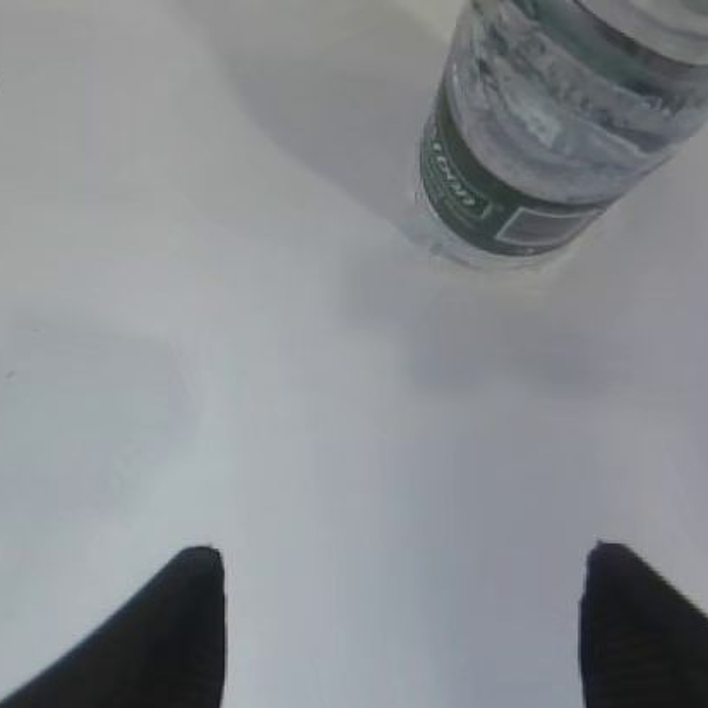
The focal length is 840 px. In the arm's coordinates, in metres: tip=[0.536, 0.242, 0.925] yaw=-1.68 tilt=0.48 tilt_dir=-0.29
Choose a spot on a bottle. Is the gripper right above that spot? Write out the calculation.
Bottle: at (568, 98)
Where the gripper would land: (354, 531)
Gap right in the picture ≈ 0.034 m
Gap up in the picture ≈ 0.090 m
Picture right, in the arm's axes = (cos(yaw), sin(yaw)) = (cos(-1.68), sin(-1.68)) = (-0.109, -0.994)
Picture up, in the arm's axes = (-sin(yaw), cos(yaw)) = (0.994, -0.109)
Move = gap right × picture right + gap up × picture up = 0.034 × (-0.109, -0.994) + 0.090 × (0.994, -0.109) = (0.086, -0.044) m
Goal = tip + move = (0.536, 0.242) + (0.086, -0.044) = (0.622, 0.198) m
Length of the move = √(0.086² + (-0.044)²) = 0.097 m
Lined up (within 0.02 m)? 0.097 ≥ 0.02, so no
